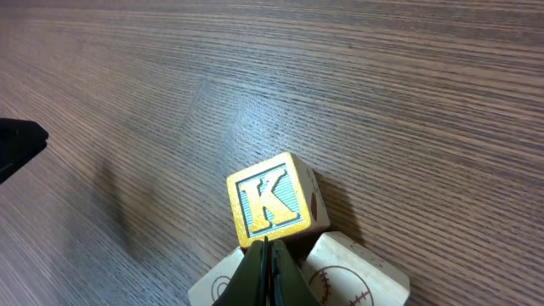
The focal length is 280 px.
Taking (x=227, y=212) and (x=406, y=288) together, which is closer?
(x=406, y=288)

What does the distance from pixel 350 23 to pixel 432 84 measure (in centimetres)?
5.2

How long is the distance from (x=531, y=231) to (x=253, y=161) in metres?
0.112

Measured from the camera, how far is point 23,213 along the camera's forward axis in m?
0.223

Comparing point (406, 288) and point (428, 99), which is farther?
point (428, 99)

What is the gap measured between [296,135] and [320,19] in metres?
0.066

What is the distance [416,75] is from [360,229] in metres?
0.072

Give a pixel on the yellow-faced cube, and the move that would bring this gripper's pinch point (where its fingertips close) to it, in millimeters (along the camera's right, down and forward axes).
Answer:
[270, 204], offset (1, -16, 7)

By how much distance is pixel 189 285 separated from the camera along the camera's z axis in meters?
0.143

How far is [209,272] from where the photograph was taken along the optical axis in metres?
0.106

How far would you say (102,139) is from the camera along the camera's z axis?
204 mm

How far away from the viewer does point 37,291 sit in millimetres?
192

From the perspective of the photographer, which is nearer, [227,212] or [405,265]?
[405,265]

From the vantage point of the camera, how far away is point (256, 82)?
0.515 ft

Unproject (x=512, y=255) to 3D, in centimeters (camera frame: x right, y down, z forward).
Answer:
(8.3, 3.5, 9.3)

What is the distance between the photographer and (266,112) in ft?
0.488

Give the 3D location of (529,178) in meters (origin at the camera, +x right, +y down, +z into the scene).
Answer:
(0.092, 0.009, 0.096)

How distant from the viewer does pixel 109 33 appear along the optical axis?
23.7 cm
